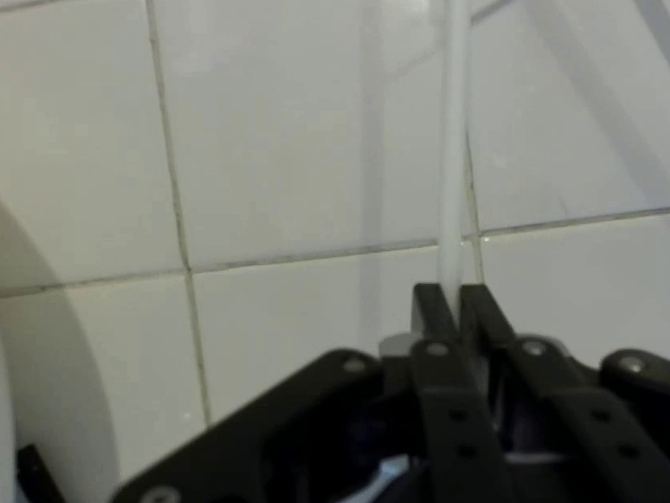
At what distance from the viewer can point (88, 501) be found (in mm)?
255

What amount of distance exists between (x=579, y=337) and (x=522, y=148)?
7.4cm

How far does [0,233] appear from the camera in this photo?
10.12 inches

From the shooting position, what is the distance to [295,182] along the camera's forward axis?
0.770ft

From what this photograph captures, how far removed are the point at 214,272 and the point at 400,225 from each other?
0.257ft

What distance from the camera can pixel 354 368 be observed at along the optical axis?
0.389 feet

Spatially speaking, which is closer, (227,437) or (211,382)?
(227,437)

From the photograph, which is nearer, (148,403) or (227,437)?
(227,437)

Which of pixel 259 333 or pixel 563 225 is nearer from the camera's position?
pixel 563 225

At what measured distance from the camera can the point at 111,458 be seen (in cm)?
25.2

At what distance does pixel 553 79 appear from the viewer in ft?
0.706

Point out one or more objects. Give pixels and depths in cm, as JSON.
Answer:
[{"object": "white bar", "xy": [455, 130], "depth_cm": 18.1}, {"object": "black handle", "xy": [47, 493], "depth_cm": 24.0}]

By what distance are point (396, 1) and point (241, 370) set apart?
0.156m

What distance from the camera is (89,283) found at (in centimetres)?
25.2

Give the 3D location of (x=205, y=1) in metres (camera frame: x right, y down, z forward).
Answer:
(-0.051, -0.099, 0.237)

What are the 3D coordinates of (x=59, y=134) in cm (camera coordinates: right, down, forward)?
(-11.5, -4.9, 25.1)

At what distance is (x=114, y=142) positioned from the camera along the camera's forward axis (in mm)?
247

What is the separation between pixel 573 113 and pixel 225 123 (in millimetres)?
133
